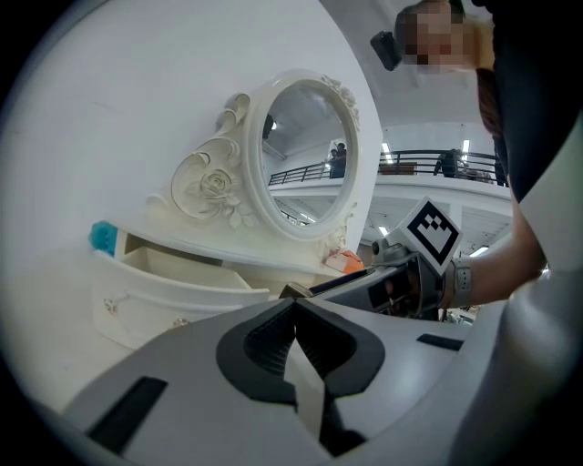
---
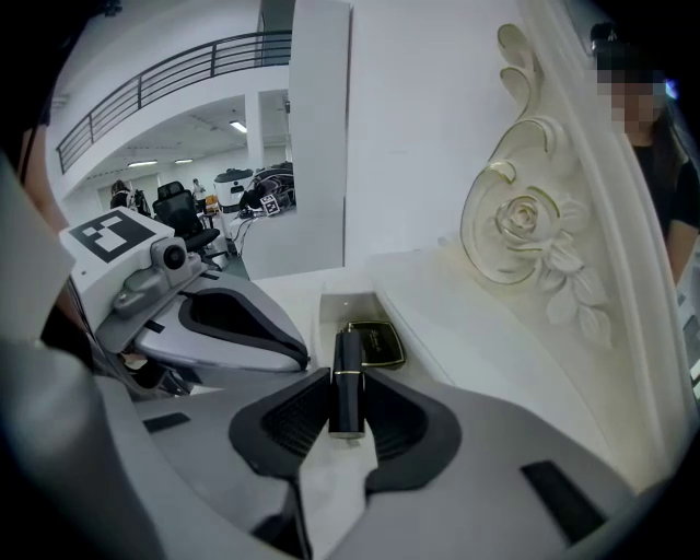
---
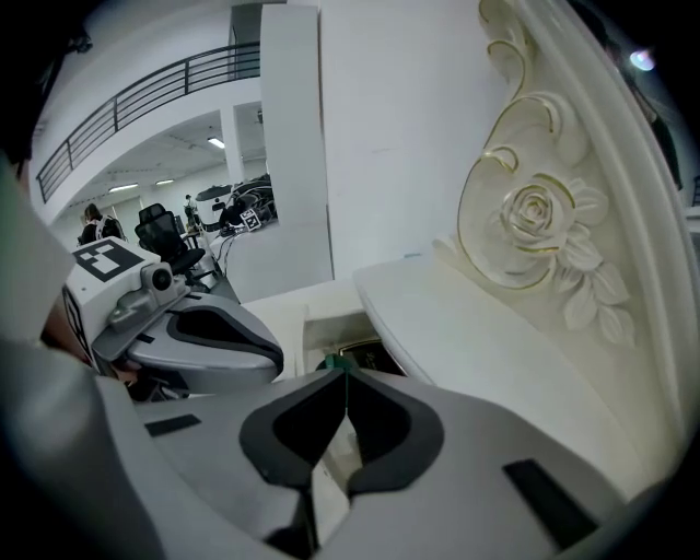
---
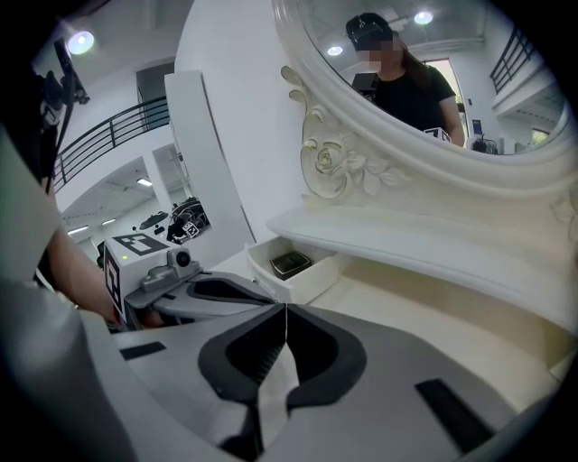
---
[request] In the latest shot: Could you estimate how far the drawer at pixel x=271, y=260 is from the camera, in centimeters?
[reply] 27.8 cm, roughly.
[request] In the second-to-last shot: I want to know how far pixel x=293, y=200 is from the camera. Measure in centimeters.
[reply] Estimated at 69.6 cm.
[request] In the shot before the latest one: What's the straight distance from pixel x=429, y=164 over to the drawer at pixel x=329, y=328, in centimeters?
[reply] I'd say 28.4 cm.
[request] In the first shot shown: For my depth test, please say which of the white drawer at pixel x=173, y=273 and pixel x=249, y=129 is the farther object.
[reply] I'd go with pixel x=249, y=129.
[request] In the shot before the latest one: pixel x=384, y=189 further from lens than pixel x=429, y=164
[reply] Yes
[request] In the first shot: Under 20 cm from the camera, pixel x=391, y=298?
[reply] Yes
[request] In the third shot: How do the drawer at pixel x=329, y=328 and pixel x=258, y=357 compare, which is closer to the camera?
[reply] Pixel x=258, y=357.
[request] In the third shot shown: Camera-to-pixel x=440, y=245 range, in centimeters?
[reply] Around 20.1 cm.
